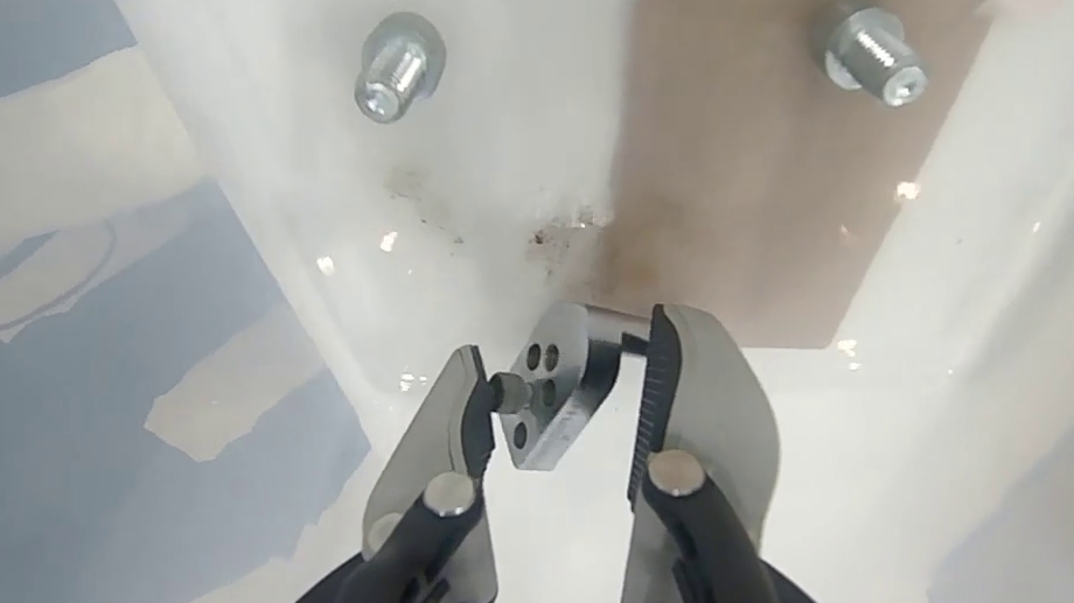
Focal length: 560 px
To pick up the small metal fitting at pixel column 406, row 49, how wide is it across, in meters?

roughly 0.018 meters

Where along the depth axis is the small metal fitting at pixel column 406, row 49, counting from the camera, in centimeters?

roughly 9.0 centimeters

